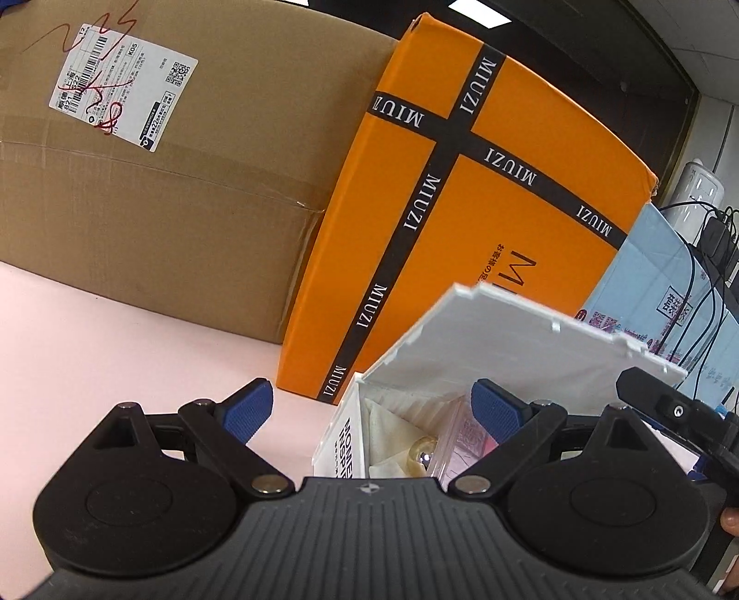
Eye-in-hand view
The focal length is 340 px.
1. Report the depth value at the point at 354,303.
The estimated depth of the point at 354,303 from the camera is 23.3 centimetres.
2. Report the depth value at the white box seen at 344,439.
The estimated depth of the white box seen at 344,439 from the camera is 17.9 centimetres.
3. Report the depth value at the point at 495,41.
The estimated depth of the point at 495,41 from the camera is 300.4 centimetres.
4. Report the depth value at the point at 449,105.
The estimated depth of the point at 449,105 from the camera is 16.4 centimetres.
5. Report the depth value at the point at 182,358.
The estimated depth of the point at 182,358 from the camera is 26.3 centimetres.
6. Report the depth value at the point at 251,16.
The estimated depth of the point at 251,16 from the camera is 16.5 centimetres.
